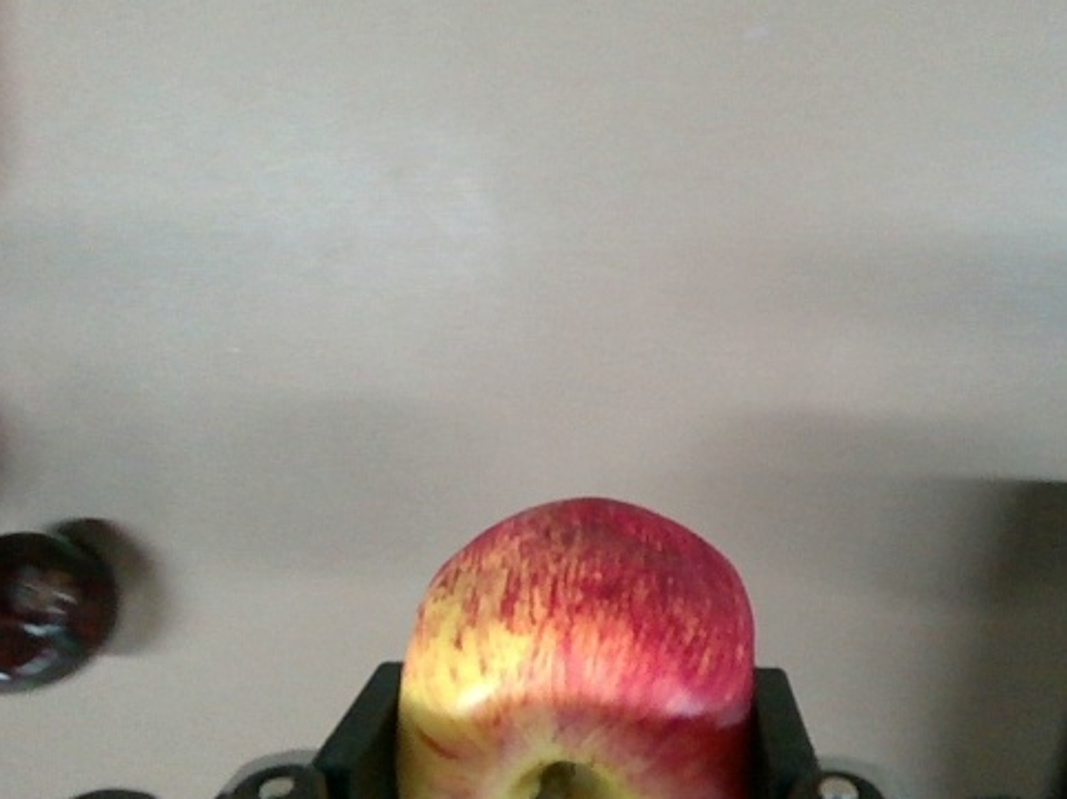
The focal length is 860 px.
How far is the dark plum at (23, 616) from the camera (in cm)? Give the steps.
Physical size ~ 5.9 cm
Edges: (23, 534), (23, 691)
Size in the image = 691 - 534 = 157 px
Depth = focal length * physical size / size in the image = 860 * 5.9 / 157 = 32.3 cm
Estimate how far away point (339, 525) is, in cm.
34.7
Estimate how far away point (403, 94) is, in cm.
31.4
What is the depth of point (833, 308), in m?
0.323
